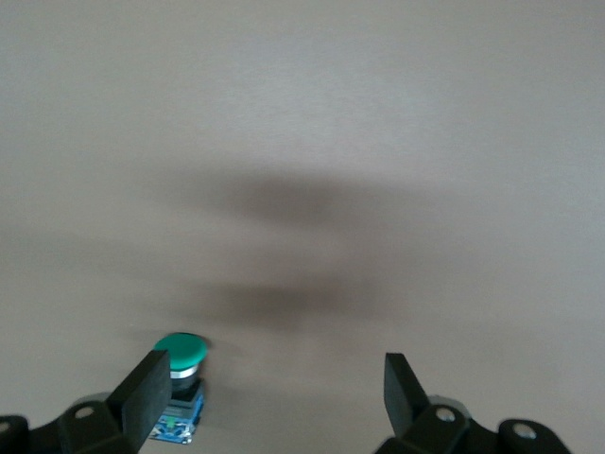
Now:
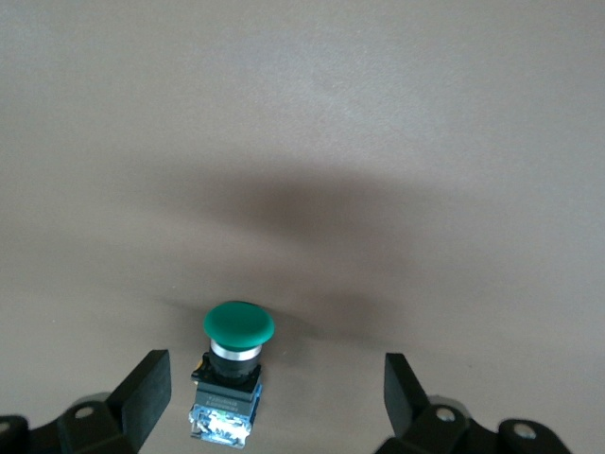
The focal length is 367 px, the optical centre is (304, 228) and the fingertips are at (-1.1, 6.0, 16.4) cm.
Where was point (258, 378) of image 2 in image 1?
[198, 390]
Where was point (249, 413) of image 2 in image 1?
[191, 417]
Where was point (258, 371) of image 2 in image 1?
[198, 384]
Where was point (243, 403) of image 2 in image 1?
[186, 410]
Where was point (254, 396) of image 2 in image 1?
[196, 404]
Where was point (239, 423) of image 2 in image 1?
[184, 425]
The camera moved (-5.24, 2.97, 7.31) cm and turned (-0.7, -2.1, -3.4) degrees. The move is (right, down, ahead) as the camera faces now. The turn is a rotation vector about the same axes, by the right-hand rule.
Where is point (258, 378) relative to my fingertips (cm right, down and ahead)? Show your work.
In image 1: (198, 390)
Lens distortion: small
Without the rotation = (198, 390) rotated by (0.7, 2.1, 3.4) degrees = (204, 377)
Parallax in x = 204 - 258 = -54 px
Pixels from centre = 204 - 304 = -100 px
Depth = (focal length * move right - pixels from centre * move ahead) / parallax = (367 * (-5.24) - (-100) * 7.31) / (-54) = (-1923.08 - (-731)) / (-54) = -1192.08 / (-54) = 22.1 cm
Right of the camera = (x - centre x) * depth / focal length = (258 - 304) * 22.1 / 367 = -2.8 cm
Down from the camera = (y - centre y) * depth / focal length = (378 - 228) * 22.1 / 367 = 9.0 cm
From the fingertips = (right, down, depth) - fingertips = (-2.8, 9.0, 22.1) - (-1.1, 6.0, 16.4) = (-1.7, 3.0, 5.7) cm
Between the fingers? no
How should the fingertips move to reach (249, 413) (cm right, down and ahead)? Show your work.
In image 1: (191, 417)
Lens distortion: small
Without the rotation = (191, 417) rotated by (0.7, 2.1, 3.4) degrees = (196, 403)
Parallax in x = 196 - 249 = -53 px
Pixels from centre = 196 - 304 = -108 px
Depth = (focal length * move right - pixels from centre * move ahead) / parallax = (367 * (-5.24) - (-108) * 7.31) / (-53) = (-1923.08 - (-789.48)) / (-53) = -1133.6 / (-53) = 21.4 cm
Right of the camera: about -3.3 cm
Down from the camera: about 11.0 cm
From the fingertips = (right, down, depth) - fingertips = (-3.3, 11.0, 21.4) - (-1.1, 6.0, 16.4) = (-2.2, 5.0, 5.0) cm
Between the fingers? no
